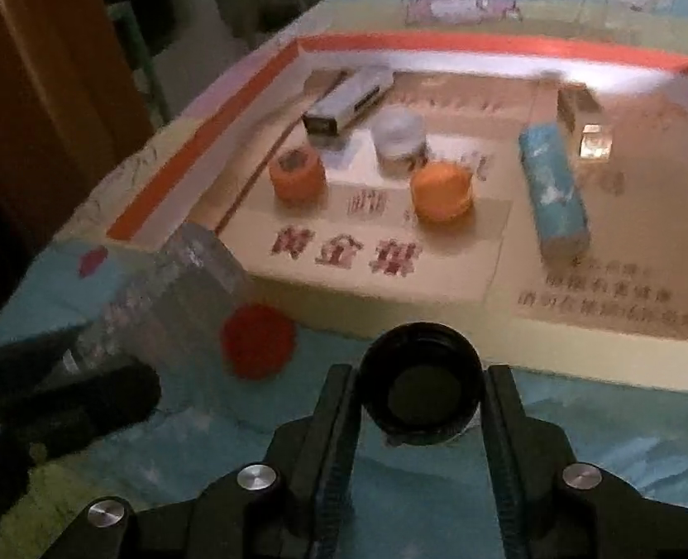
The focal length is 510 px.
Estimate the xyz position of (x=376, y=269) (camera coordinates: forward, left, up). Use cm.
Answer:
(23.3, -1.5, 0.5)

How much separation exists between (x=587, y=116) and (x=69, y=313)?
12.17 inches

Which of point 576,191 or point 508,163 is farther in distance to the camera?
point 508,163

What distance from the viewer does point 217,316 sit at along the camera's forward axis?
0.473 ft

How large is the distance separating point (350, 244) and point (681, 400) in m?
0.164

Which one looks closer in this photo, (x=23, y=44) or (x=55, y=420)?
(x=55, y=420)

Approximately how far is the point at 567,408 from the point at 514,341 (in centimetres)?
3.3

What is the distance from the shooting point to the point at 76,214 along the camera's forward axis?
1.066 feet

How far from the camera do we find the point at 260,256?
257mm

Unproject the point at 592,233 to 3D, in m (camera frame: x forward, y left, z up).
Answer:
(0.216, -0.115, 0.021)

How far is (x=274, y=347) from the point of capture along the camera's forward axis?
0.208 meters

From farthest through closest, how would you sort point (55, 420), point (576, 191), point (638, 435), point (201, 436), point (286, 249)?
point (286, 249) → point (576, 191) → point (201, 436) → point (638, 435) → point (55, 420)

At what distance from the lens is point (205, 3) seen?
8.157 ft

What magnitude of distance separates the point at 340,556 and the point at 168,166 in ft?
0.739

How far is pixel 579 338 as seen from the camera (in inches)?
6.13

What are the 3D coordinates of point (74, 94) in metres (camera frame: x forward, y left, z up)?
(0.313, 0.198, 0.126)

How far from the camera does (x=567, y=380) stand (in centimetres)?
17.5

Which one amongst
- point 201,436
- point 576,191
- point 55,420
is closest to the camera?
point 55,420

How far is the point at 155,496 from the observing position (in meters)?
0.183

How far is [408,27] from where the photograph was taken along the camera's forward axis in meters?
0.426

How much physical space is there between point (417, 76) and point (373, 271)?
0.613ft

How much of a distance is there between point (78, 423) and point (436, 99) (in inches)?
11.40

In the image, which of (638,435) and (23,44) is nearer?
(638,435)
